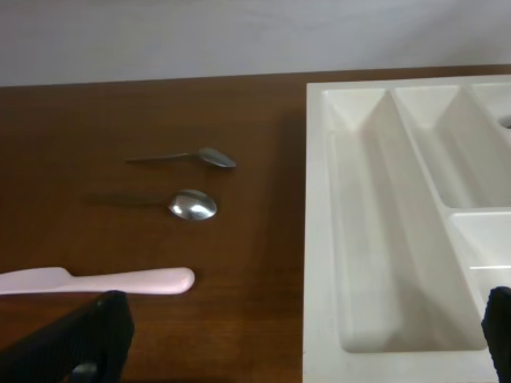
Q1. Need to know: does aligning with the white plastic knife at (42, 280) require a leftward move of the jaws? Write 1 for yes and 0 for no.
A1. 1

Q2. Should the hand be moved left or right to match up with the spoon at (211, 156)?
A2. Left, no doubt.

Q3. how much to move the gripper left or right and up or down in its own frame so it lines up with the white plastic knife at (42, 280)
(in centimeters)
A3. Move the gripper 20.2 cm left and 12.1 cm down.

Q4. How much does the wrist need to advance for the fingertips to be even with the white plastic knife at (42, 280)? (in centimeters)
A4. It's 14.5 cm.

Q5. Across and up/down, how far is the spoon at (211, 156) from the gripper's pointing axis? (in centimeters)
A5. To center the spoon at (211, 156) on the tool axis, the gripper moves 10.5 cm left and 8.2 cm down.

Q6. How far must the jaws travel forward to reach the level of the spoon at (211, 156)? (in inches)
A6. About 11.5 in.

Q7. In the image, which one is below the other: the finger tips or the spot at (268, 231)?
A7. The finger tips appear below the spot at (268, 231) in the image.

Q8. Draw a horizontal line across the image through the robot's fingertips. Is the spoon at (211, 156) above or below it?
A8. In the image, the spoon at (211, 156) is above the robot's fingertips.

